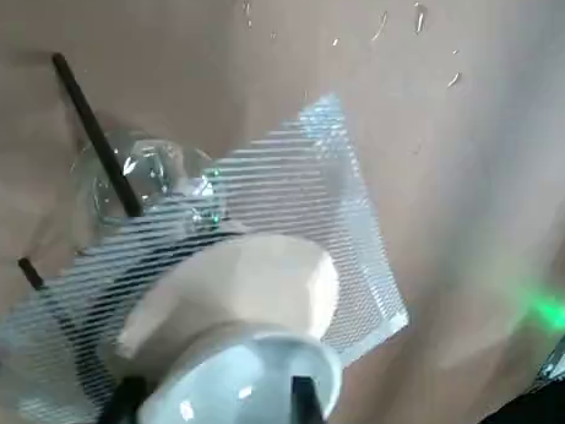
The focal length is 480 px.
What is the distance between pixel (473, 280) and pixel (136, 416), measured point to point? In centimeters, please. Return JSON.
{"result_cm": 53.7}
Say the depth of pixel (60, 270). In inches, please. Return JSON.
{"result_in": 10.2}
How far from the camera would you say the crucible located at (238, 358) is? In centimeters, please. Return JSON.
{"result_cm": 14.3}
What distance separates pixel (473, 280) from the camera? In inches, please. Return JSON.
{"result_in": 23.4}
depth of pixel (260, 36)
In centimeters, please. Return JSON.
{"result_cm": 26.2}
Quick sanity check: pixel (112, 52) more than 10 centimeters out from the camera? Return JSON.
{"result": true}
